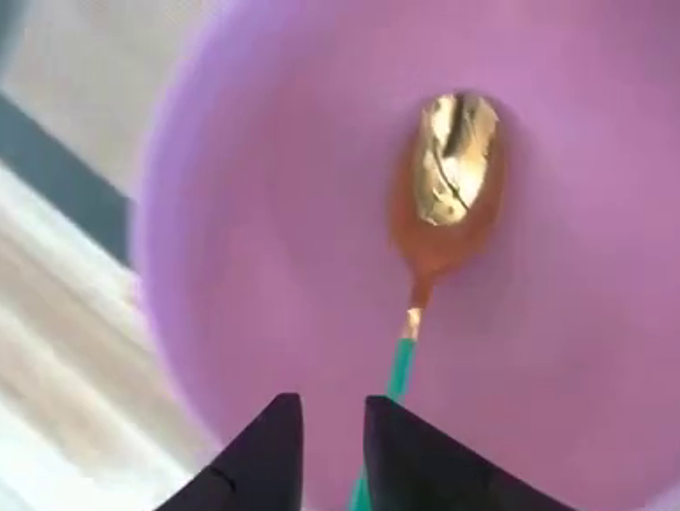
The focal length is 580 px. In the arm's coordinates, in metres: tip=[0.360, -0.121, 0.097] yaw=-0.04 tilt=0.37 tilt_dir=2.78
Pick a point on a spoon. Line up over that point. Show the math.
Spoon: at (453, 168)
Spot straight below the gripper: (409, 308)
Error right in the picture ≈ 0.012 m
Error up in the picture ≈ 0.048 m
Picture right, in the arm's axes = (cos(yaw), sin(yaw)) = (cos(-0.04), sin(-0.04)) = (0.999, -0.040)
Picture up, in the arm's axes = (-sin(yaw), cos(yaw)) = (0.040, 0.999)
Move = error right × picture right + error up × picture up = 0.012 × (0.999, -0.040) + 0.048 × (0.040, 0.999) = (0.014, 0.047) m
New position = tip + move = (0.360, -0.121) + (0.014, 0.047) = (0.374, -0.074) m
Distance to move = √(0.014² + 0.047²) = 0.049 m
Lined up before moving (within 0.02 m)? 0.049 ≥ 0.02, so no
